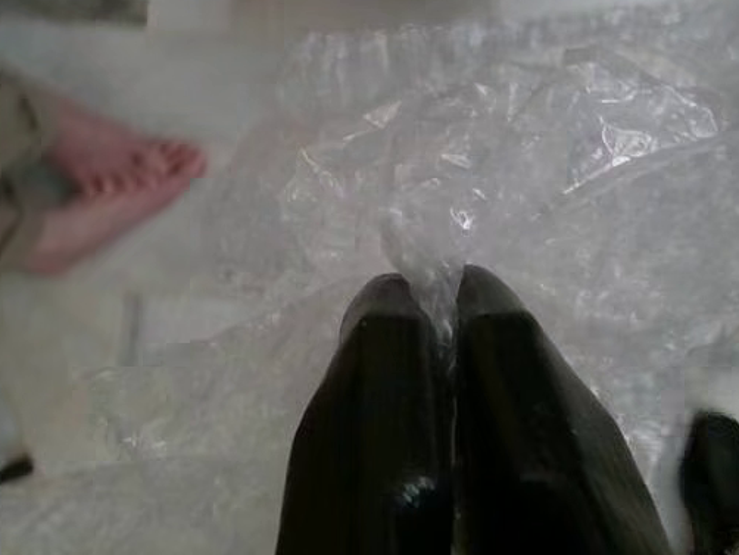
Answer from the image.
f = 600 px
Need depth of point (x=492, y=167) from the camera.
11.3 cm
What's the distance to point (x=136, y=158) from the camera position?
68.5 cm
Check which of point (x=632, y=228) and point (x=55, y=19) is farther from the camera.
point (x=55, y=19)
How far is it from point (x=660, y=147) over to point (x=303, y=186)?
7.2 cm
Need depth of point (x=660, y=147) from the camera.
11.3 cm
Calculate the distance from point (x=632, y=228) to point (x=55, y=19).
89.7 cm
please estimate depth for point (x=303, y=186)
12.6 cm
